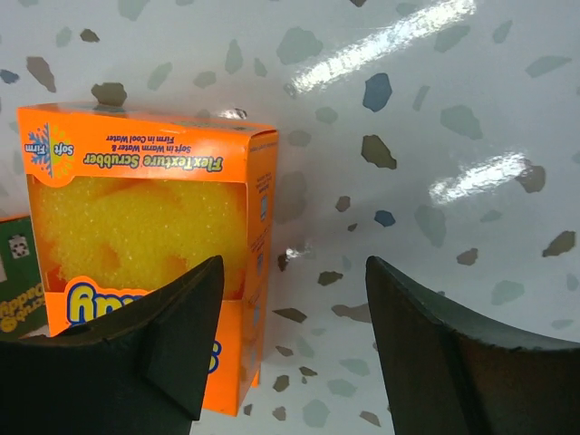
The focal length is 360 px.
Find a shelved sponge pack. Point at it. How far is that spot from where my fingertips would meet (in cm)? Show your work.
Where the fingertips would meet: at (293, 266), depth ≈ 14.9 cm
Shelved sponge pack: at (141, 195), depth ≈ 14.4 cm
Ahead = object depth − fingertip depth = 14.4 − 14.9 = -0.5 cm
Right of the fingertips ≈ -6.1 cm
Down from the fingertips ≈ -2.9 cm
Total distance = √(ahead² + right² + down²) = √((-0.5)² + (-6.1)² + (-2.9)²) = 6.8 cm
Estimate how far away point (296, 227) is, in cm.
17.9
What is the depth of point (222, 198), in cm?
13.8
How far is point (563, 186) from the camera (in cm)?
14.9
